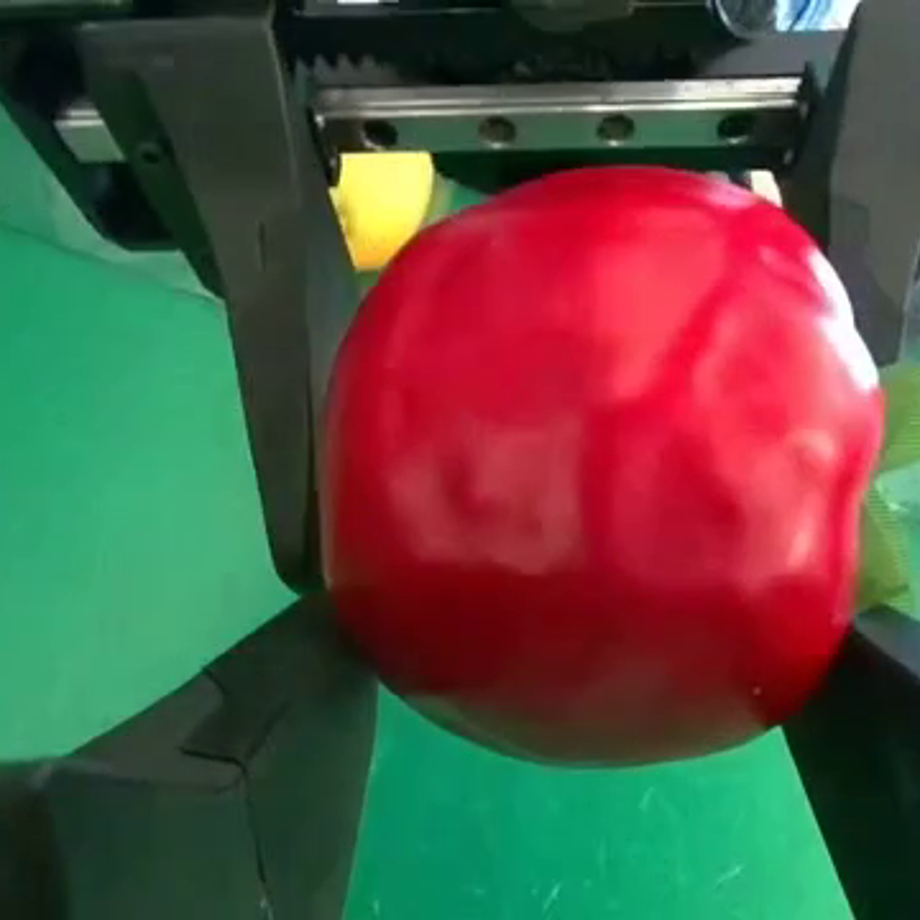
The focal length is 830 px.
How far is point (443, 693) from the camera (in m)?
0.082
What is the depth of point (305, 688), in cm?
7.1
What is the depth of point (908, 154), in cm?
11.4
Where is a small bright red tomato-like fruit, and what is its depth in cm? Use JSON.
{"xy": [606, 394], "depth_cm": 7.2}
